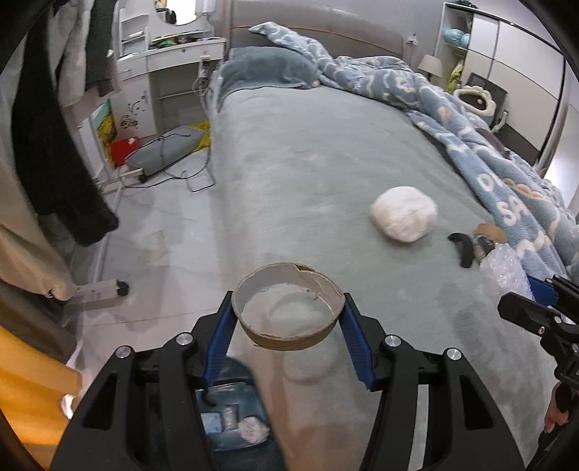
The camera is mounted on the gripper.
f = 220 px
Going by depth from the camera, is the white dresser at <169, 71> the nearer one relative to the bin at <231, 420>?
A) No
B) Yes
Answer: A)
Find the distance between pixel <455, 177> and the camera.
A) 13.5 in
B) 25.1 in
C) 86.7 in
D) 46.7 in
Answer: A)
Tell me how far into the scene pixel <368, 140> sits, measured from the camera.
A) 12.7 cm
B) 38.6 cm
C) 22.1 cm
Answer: B)
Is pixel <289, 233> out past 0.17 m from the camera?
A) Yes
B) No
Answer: A)
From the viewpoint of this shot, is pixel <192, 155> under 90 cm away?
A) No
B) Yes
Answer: A)
